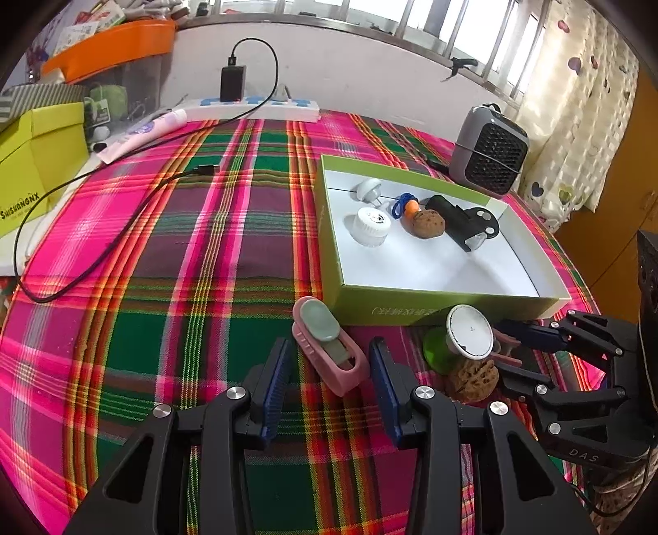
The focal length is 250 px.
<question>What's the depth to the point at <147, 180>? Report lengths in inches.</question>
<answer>7.7 in</answer>
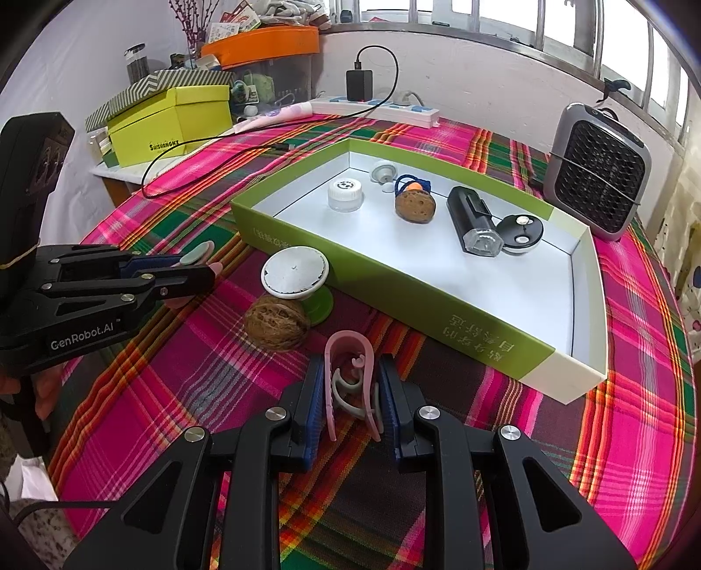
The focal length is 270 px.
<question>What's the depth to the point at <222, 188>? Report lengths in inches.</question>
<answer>10.0 in</answer>
